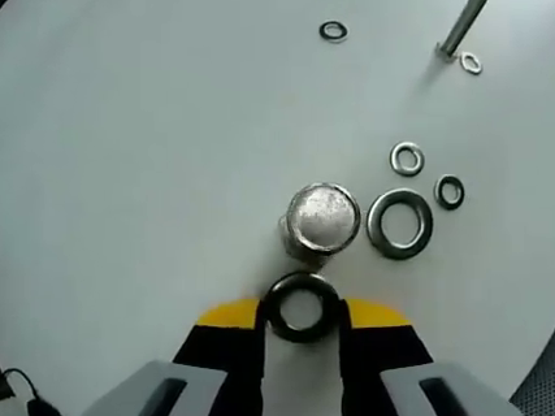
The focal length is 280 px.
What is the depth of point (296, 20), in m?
0.166
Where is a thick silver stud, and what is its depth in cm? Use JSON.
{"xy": [320, 219], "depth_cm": 6.7}
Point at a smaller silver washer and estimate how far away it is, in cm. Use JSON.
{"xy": [407, 160], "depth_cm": 14.0}
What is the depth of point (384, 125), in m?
0.145
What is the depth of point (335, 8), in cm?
16.9
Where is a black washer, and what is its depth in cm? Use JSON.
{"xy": [302, 307], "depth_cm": 12.3}
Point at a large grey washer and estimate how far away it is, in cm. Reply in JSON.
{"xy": [400, 224], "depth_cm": 13.2}
